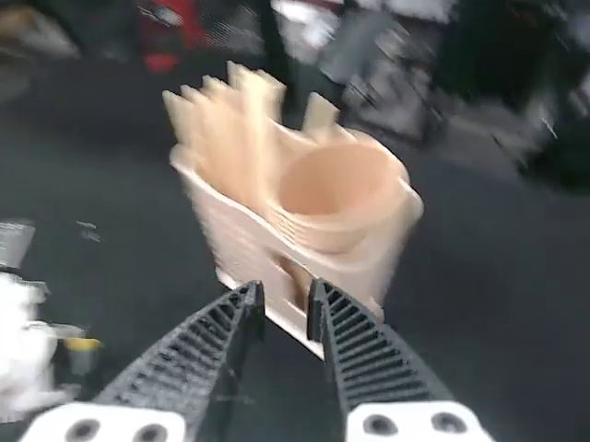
Please tell me the depth of pixel 170,165 as seen from the camera. Measure in centimeters. Roughly is fine.
Answer: 47 centimeters
Tell me the distance from the camera to pixel 69,420. Measure in centimeters. Roughly is fine.
Answer: 7 centimeters
Which is nearest the camera out of pixel 412,119 and pixel 485,412?
Answer: Pixel 485,412
How far away does pixel 46,260 sit from the point where this was shot, in centimeters? Roughly is fine.
Answer: 41 centimeters
